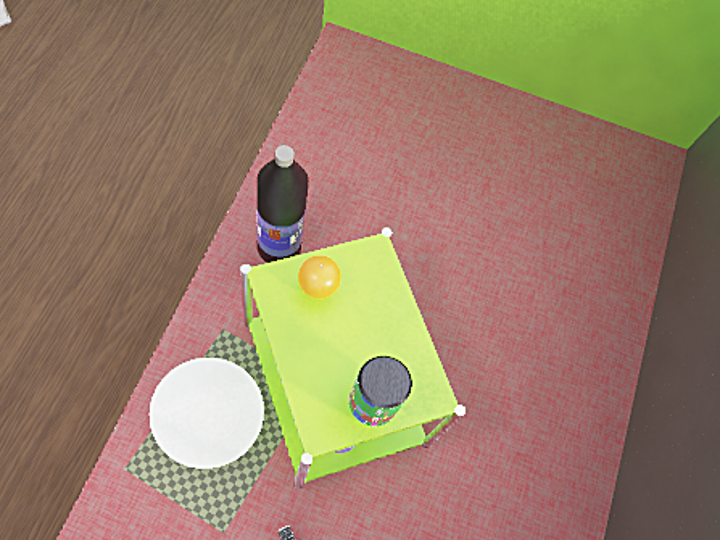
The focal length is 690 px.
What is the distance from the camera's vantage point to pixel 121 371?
80.04 inches

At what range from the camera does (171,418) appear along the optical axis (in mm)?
1197

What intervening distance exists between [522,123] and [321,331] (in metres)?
0.80

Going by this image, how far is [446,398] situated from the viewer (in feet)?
3.44

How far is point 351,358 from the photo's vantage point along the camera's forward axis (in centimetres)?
105.5

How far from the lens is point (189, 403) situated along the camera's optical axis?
121.6 centimetres

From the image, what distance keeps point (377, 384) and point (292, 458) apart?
343mm

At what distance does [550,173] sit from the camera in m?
1.55

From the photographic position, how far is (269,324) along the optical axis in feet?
3.48

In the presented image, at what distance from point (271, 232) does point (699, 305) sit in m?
0.75

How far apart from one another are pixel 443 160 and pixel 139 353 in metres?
1.12

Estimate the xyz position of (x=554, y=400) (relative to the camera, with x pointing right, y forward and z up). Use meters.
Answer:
(0.364, 1.318, -0.245)

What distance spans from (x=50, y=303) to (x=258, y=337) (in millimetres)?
1127

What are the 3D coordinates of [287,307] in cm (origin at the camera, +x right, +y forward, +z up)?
(-11.3, 107.8, -5.8)

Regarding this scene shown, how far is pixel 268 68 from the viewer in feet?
8.57

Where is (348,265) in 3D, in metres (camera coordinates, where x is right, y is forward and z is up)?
(-0.019, 1.125, 0.007)

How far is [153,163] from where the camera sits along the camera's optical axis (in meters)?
2.37

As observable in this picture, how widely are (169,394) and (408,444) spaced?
0.43 meters
